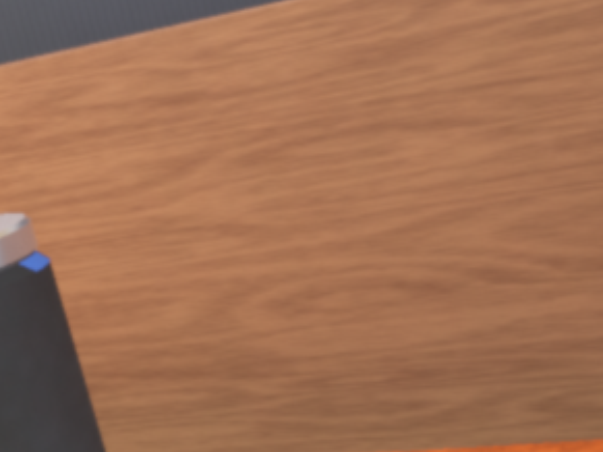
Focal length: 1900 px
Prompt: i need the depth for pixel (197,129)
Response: approximately 103 cm

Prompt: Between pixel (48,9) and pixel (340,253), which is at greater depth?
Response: pixel (48,9)

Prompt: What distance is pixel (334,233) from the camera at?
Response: approximately 101 cm

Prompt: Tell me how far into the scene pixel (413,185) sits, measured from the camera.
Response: approximately 98 cm

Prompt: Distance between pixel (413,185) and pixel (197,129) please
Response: approximately 13 cm

